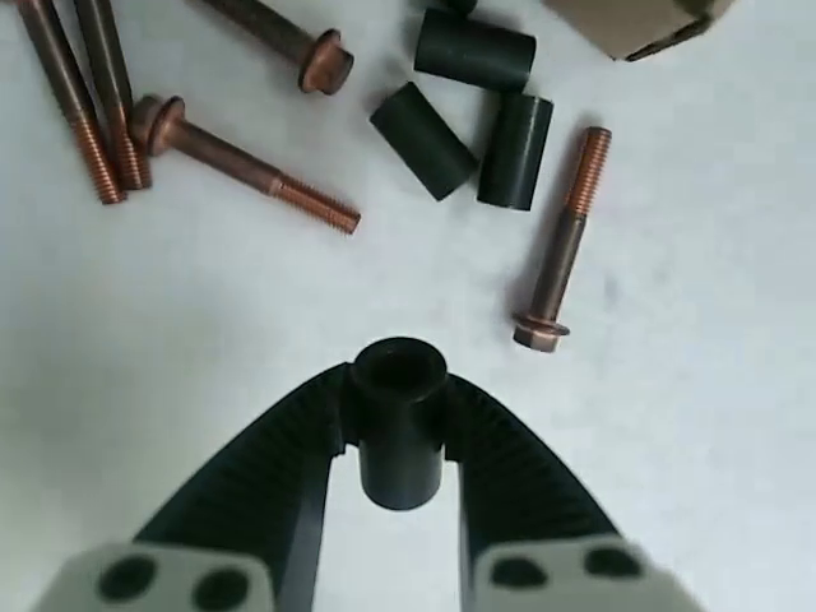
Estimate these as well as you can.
Wider than 0.03m? I mean the sleeve. Answer yes or no.
no
What's the overall length of the sleeve (m)? Tell me briefly.
I'd say 0.040m.
What's the depth of the sleeve in this frame (m)? Tell me briefly.
It's about 0.122m away.
